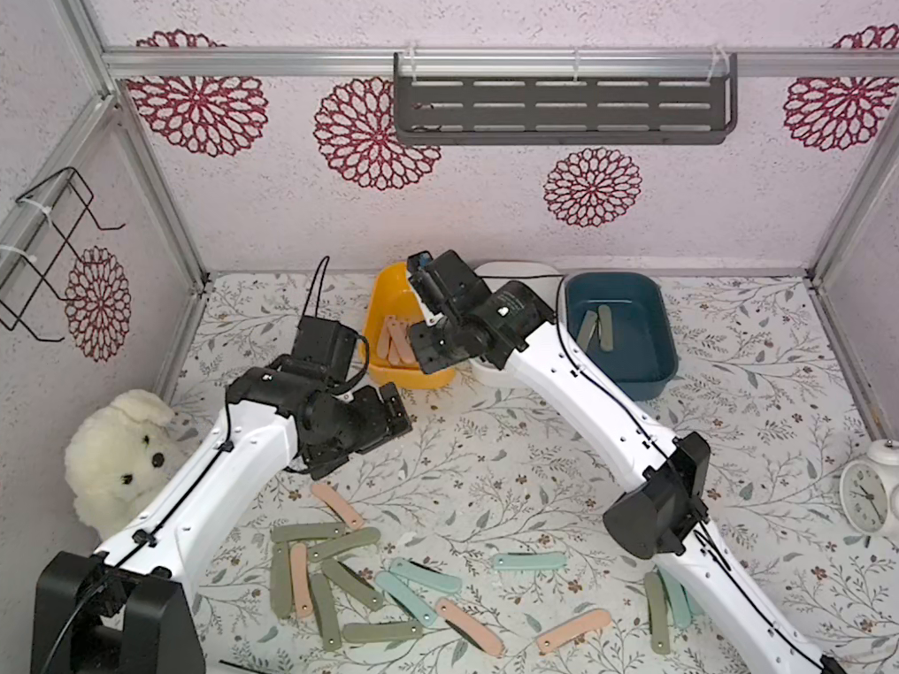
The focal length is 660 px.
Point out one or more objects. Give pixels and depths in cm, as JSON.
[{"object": "dark teal storage box", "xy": [635, 302], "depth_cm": 117.2}]
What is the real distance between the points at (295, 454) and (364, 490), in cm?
37.9
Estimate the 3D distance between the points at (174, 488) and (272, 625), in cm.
43.1
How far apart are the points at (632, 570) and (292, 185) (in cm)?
81.5
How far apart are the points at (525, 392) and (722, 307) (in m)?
0.409
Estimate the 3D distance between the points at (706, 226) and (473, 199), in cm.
43.3
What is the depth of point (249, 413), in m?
0.569
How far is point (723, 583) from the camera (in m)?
0.663
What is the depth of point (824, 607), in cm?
85.6
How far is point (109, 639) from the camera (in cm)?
46.0
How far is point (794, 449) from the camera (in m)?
1.001
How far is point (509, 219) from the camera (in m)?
1.193
